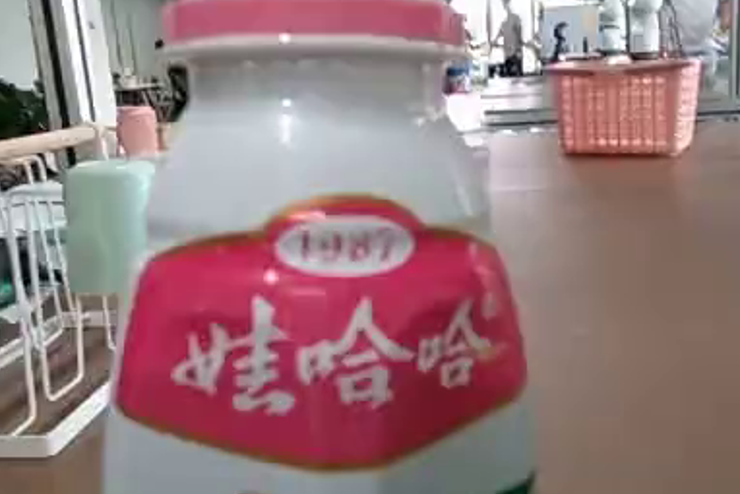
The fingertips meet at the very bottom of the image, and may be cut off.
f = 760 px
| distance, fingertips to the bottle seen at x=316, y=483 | 78 mm |
